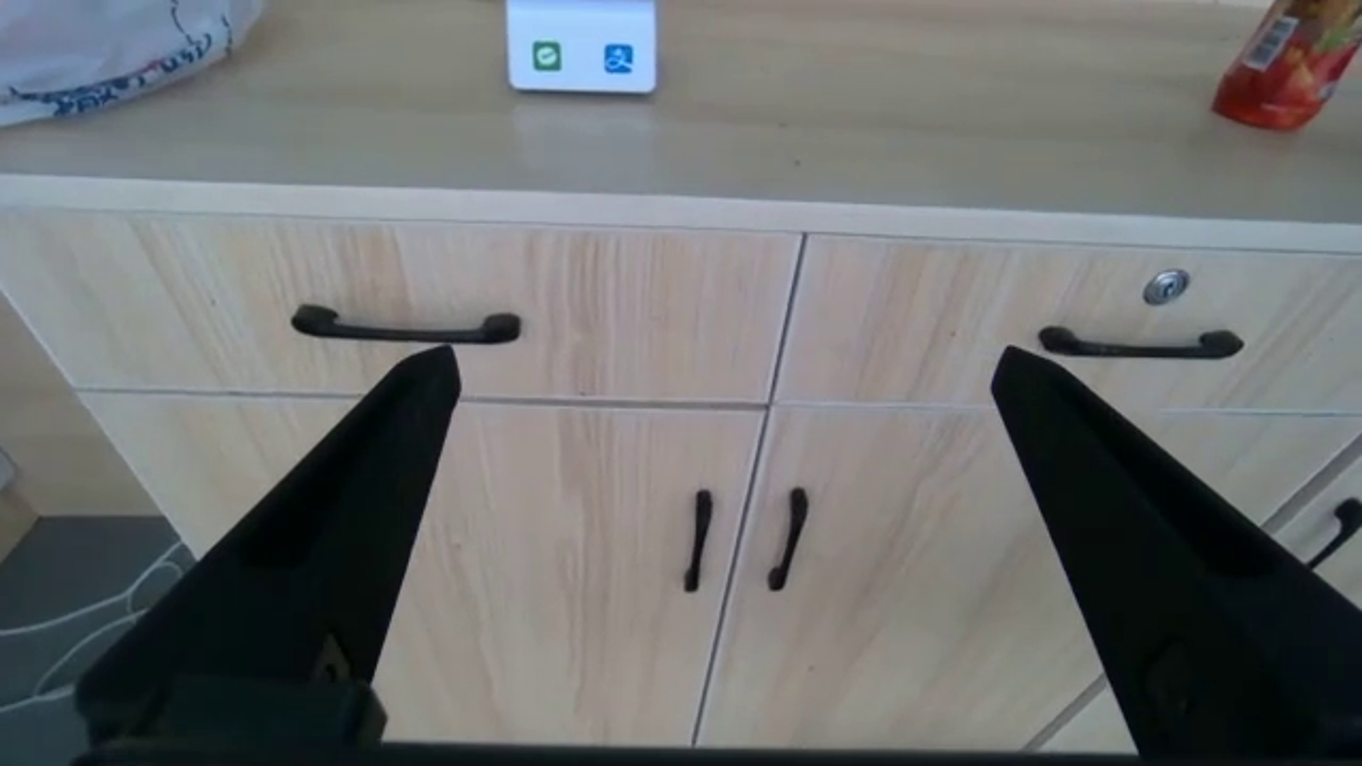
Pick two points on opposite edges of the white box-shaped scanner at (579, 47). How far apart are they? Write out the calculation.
Real size ≈ 9.4 cm
Edges: (507, 47), (656, 47)
Apparent size = 656 - 507 = 149 px
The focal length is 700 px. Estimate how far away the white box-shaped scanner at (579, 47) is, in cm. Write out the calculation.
Distance from the camera = focal length × real size / apparent size = 700 × 9.4 / 149 = 44.2 cm
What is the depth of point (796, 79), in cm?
51.5
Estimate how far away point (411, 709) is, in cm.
80.0
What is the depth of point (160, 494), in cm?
52.8
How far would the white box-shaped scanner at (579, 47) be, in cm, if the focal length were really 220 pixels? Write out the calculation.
Distance from the camera = focal length × real size / apparent size = 220 × 9.4 / 149 = 13.9 cm
